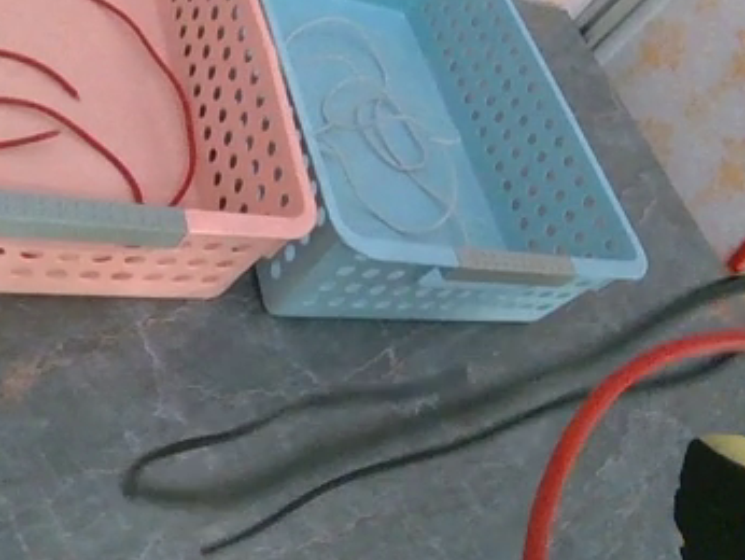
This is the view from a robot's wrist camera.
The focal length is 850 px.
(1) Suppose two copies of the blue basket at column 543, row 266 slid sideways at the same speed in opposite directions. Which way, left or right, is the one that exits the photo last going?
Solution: left
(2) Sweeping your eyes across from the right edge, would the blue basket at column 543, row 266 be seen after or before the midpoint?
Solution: before
